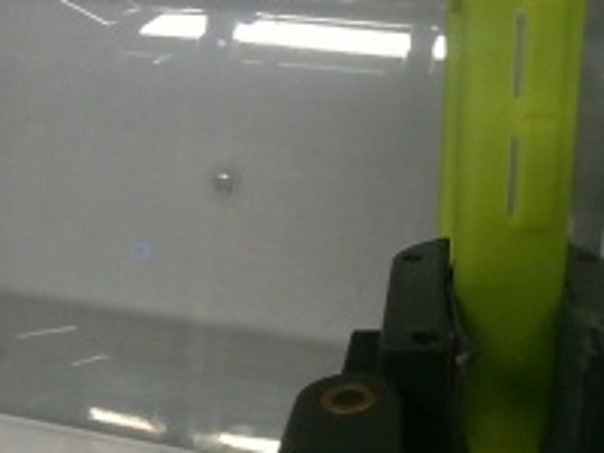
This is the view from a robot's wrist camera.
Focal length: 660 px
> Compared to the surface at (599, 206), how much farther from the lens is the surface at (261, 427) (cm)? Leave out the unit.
3.1
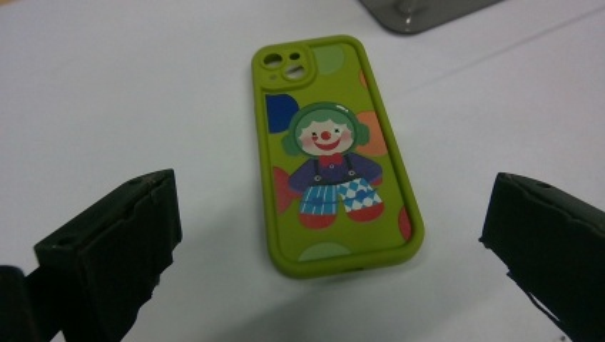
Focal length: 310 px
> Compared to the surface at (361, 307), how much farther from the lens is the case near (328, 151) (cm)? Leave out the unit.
2.6
